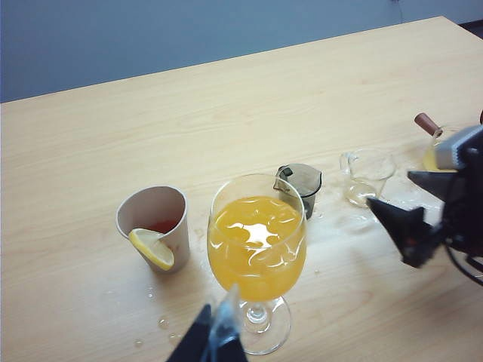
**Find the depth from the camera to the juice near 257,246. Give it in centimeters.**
Depth: 22.2 cm.

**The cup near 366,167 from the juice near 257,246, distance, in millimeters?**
Best guess: 359 mm.

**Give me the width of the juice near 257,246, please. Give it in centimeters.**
Looks like 7.2 cm.

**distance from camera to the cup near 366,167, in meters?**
Its depth is about 0.528 m.

